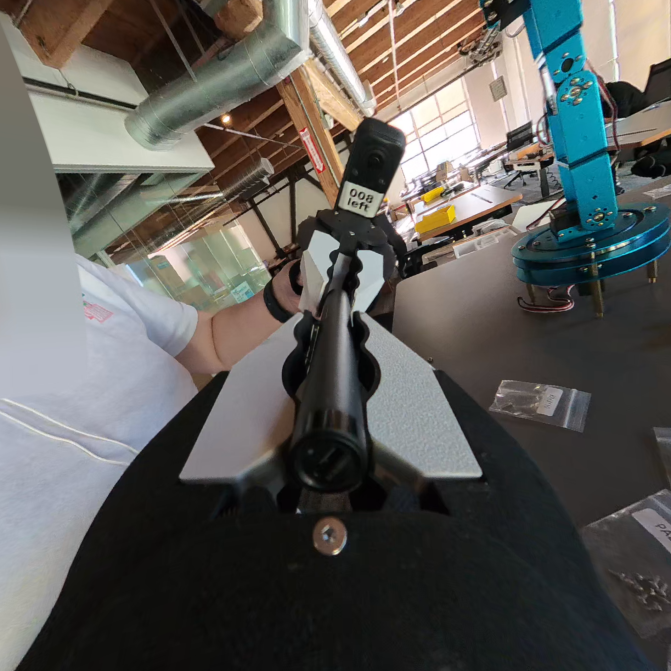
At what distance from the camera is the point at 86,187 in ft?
9.841

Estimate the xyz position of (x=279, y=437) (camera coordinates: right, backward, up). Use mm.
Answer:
(-14, -72, -26)

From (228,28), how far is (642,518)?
3.347m

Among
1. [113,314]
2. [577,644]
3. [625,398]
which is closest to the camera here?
[577,644]

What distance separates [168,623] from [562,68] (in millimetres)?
376

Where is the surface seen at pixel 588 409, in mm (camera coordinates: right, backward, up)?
(186, -210, -54)

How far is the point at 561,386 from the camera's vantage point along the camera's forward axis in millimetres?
238

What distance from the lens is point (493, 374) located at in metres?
0.283

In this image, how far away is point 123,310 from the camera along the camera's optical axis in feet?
1.069

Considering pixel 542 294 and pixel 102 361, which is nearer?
pixel 102 361

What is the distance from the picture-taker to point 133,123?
8.625ft

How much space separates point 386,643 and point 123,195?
191.16 inches

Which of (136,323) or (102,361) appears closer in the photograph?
(102,361)

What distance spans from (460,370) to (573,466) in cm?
13.7

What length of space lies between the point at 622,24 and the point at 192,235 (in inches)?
263.56

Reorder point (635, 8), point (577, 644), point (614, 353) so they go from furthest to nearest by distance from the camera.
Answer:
1. point (635, 8)
2. point (614, 353)
3. point (577, 644)

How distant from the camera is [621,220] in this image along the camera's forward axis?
27.4 cm

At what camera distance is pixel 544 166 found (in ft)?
10.799

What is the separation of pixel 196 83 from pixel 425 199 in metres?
3.094

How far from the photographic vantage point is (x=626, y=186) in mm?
3151

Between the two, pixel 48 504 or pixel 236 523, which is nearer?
pixel 236 523

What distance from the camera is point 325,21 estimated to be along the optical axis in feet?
9.463

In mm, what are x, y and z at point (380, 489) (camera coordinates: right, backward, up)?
(33, -210, -114)
